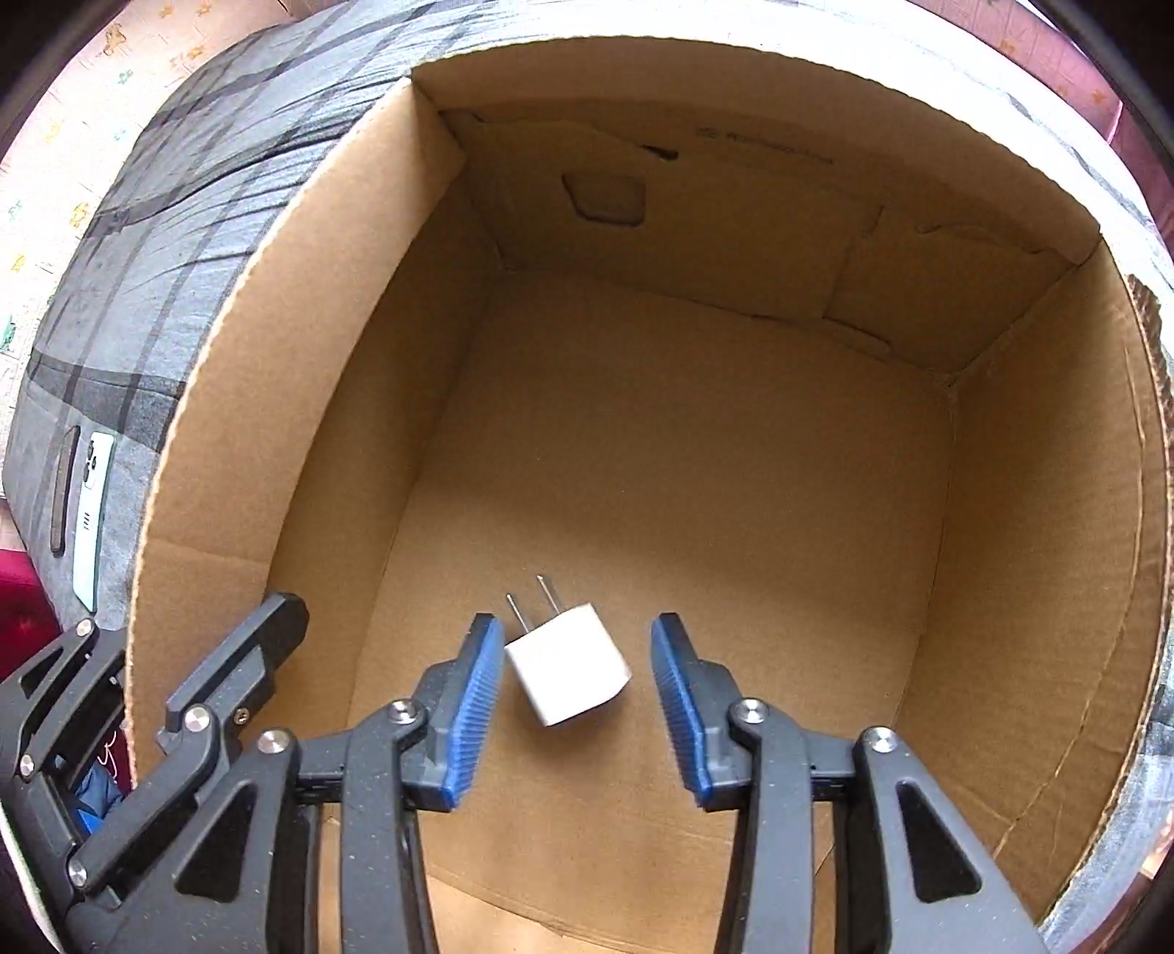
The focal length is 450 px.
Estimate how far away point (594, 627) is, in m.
0.132
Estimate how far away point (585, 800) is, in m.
0.144
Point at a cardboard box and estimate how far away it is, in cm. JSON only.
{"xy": [735, 339], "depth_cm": 15.9}
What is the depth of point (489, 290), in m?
0.176
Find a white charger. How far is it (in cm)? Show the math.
Pixel: (569, 664)
Edges: (515, 669), (601, 621)
Apparent size = √((601 − 515)² + (669 − 621)²) = 98 px
True size ≈ 3.0 cm
Depth = focal length × true size ÷ apparent size = 450 × 3.0 ÷ 98 = 13.8 cm
